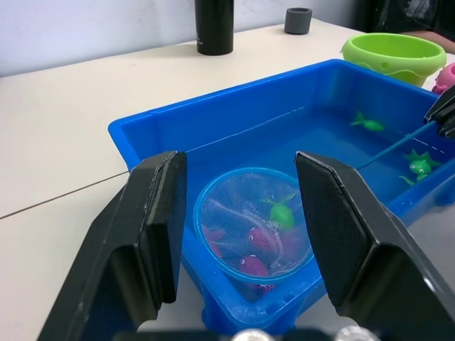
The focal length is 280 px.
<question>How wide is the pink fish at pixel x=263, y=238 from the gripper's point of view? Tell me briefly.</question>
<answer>Maybe 21 millimeters.</answer>
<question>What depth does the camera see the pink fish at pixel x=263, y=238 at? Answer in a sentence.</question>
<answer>It's 196 millimeters away.</answer>
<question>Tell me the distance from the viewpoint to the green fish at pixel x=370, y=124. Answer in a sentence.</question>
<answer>I'd say 335 millimeters.</answer>
